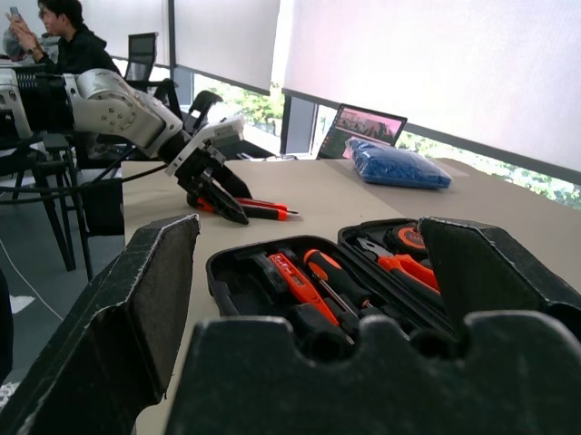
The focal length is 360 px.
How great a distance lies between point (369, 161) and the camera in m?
0.649

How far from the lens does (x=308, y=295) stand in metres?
0.307

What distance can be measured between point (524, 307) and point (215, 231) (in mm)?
389

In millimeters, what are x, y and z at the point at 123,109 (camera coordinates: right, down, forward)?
(-173, -113, 378)

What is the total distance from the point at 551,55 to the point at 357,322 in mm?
850

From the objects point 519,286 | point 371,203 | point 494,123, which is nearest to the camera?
point 519,286

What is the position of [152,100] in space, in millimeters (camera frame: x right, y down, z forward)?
(-156, -136, 419)

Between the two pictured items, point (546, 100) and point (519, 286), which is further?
point (546, 100)

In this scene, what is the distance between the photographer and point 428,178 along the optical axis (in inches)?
25.76

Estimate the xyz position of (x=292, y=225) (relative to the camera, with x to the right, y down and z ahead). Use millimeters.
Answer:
(9, 12, 476)

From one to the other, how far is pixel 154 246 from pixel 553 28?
40.12 inches

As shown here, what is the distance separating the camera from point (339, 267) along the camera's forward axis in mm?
350

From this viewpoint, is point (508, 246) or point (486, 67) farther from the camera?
point (486, 67)

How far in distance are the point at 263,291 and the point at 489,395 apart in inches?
11.51

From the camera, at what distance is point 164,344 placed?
0.227 ft

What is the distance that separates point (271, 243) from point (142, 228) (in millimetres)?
294

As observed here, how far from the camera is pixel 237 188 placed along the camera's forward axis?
47.7 centimetres

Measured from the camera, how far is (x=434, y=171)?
0.659 meters

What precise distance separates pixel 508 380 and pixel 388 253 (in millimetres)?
358

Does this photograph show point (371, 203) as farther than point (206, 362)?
Yes

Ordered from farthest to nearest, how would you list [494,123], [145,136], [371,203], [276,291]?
[494,123] → [371,203] → [145,136] → [276,291]

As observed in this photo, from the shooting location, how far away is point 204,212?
0.469 meters

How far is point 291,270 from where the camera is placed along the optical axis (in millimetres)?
339
